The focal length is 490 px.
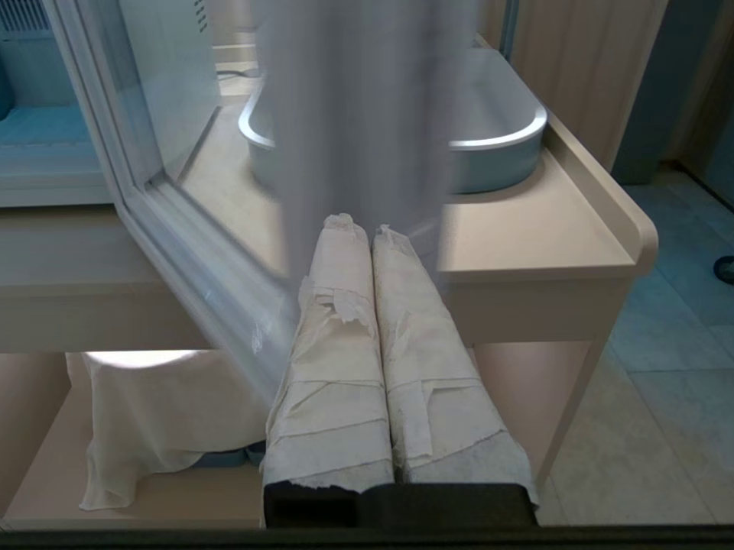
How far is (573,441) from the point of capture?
132.4 cm

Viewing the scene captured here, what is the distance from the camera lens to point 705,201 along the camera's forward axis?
209.7 centimetres

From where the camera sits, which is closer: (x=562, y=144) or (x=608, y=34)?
(x=562, y=144)

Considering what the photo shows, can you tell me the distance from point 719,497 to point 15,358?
5.114 feet

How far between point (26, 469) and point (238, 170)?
2.231 ft

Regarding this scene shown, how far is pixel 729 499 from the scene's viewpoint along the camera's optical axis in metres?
1.258

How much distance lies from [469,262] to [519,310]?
78mm

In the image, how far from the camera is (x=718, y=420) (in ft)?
4.603

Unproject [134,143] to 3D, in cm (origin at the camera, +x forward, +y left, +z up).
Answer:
(42.7, 20.8, 11.7)

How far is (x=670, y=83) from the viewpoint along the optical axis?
80.81 inches

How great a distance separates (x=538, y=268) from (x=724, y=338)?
4.921 feet

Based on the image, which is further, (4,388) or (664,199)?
(664,199)

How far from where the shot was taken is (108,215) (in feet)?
1.685

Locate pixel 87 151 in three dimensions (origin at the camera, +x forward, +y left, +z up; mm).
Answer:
(515, 303, 134)

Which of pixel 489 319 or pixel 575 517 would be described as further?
pixel 575 517

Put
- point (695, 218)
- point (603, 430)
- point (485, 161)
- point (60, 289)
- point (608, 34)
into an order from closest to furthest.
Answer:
1. point (60, 289)
2. point (485, 161)
3. point (608, 34)
4. point (603, 430)
5. point (695, 218)

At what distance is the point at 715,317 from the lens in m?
1.658

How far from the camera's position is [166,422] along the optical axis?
0.733m

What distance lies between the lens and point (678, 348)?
1.567 m

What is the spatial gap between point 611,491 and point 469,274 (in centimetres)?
107.3

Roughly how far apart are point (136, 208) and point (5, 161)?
0.666 feet

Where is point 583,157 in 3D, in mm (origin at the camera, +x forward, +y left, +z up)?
(546, -228, 124)

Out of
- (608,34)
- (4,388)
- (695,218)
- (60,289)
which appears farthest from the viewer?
(695,218)
